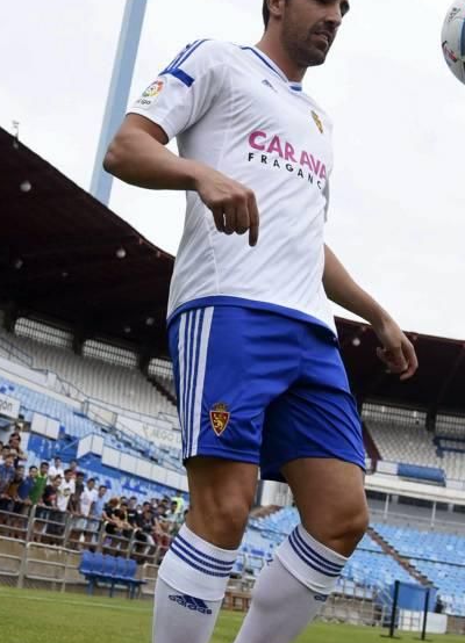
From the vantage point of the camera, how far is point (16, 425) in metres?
24.8

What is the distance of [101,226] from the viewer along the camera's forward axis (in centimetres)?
3073

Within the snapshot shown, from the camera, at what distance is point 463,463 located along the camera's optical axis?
139 feet

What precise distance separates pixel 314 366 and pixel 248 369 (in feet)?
0.79

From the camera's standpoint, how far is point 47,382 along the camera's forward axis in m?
31.0

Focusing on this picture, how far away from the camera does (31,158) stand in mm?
26237

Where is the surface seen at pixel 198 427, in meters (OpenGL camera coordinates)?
(-0.08, -0.26, -2.64)

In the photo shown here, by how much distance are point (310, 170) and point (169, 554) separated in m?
1.16

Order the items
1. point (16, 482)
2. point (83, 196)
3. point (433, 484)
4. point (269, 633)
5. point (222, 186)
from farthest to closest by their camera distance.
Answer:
point (433, 484) → point (83, 196) → point (16, 482) → point (269, 633) → point (222, 186)

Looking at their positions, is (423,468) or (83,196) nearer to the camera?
(83,196)

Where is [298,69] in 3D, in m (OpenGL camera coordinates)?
(0.20, 0.77, -3.21)

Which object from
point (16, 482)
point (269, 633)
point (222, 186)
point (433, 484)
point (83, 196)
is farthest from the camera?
point (433, 484)

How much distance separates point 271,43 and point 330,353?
99 cm

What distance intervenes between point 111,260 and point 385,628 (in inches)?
602

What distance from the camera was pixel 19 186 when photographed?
2814cm

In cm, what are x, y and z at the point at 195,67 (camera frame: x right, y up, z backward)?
(-10, 71, -294)

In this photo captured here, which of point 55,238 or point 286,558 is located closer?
point 286,558

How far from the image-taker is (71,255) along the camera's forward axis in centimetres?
3365

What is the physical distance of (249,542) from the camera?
29796 mm

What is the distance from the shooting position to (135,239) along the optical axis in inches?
1236

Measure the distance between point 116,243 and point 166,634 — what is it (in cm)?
2943

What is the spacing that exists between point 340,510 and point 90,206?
26.9 meters

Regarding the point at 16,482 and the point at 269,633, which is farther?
the point at 16,482
